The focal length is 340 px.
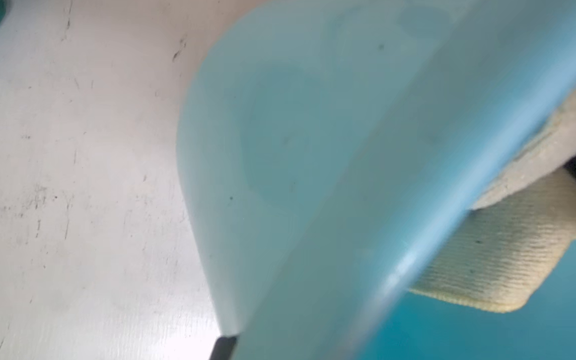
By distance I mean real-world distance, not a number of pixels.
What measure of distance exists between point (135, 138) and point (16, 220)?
114 millimetres

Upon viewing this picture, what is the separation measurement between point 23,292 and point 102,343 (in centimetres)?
7.7

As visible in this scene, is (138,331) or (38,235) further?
(138,331)

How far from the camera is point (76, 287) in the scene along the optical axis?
27.5cm

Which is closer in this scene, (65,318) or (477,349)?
(477,349)

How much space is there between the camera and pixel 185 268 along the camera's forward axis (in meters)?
0.30

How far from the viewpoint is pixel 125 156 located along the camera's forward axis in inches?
11.10

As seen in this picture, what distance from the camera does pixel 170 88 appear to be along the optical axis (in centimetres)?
29.2

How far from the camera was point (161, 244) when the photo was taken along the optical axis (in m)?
0.30

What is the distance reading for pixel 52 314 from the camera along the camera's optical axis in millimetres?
270

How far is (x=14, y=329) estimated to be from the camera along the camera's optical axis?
26.1 centimetres

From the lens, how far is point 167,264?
0.980 ft

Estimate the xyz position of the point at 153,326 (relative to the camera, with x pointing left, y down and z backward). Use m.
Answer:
(0.122, 0.123, -0.297)

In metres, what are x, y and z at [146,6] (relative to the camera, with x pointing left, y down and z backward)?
(0.126, -0.145, -0.282)

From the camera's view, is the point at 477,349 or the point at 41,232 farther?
the point at 41,232

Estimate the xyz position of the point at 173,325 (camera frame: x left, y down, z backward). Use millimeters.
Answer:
(105, 123, -303)

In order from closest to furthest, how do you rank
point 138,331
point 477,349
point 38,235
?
point 477,349 < point 38,235 < point 138,331

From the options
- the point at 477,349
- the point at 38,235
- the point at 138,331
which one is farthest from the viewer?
the point at 138,331

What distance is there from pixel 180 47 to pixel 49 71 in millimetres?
111

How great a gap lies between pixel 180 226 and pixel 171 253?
2.4 cm

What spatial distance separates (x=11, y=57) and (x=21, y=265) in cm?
16.0

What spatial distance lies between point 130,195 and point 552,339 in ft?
0.96

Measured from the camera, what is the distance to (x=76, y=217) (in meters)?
0.27
